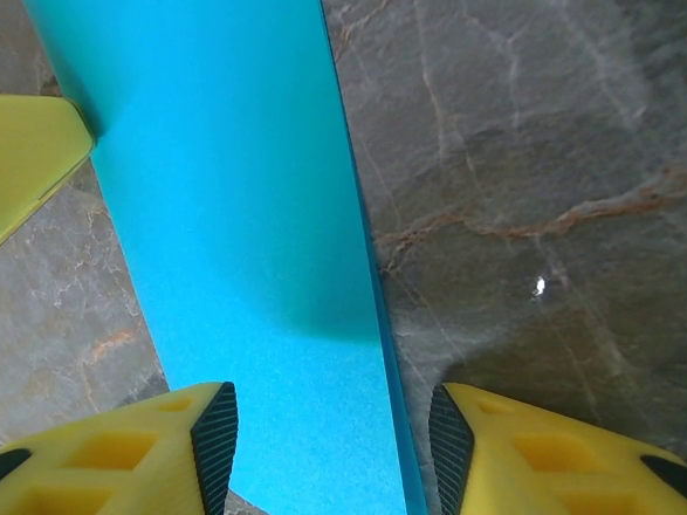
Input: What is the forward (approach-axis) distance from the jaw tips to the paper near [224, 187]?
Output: The forward offset of the paper near [224, 187] from the gripper's fingertips along the tool axis is 0.030 metres.
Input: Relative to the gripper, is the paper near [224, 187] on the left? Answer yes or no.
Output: yes
